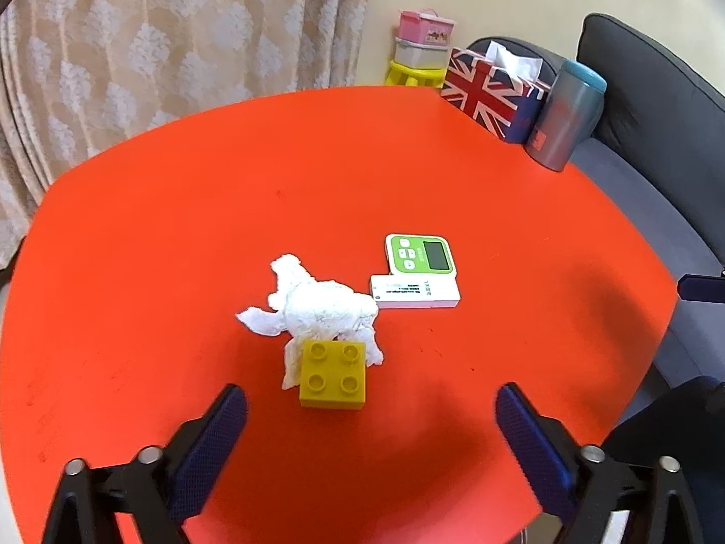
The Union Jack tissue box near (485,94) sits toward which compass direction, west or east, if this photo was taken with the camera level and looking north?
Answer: East.
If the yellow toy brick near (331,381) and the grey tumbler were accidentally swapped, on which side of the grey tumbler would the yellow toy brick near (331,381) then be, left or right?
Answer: Right.
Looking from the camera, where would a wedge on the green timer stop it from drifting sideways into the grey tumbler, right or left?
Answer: Right.
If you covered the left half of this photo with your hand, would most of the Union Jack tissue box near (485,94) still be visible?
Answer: Yes.
